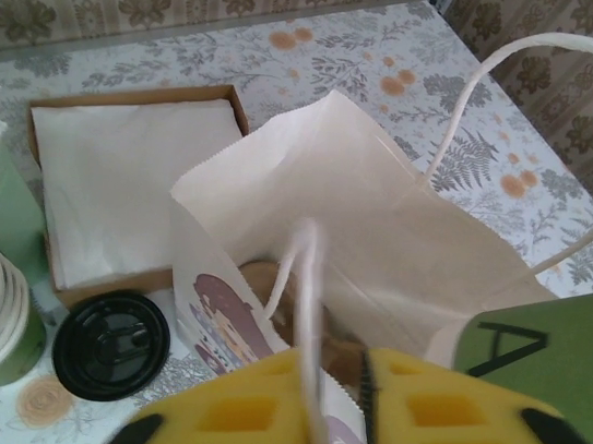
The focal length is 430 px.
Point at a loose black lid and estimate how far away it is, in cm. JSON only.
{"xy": [110, 344], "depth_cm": 37.0}
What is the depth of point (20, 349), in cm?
29.7
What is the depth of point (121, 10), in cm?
55.6
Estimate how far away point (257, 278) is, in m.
0.418
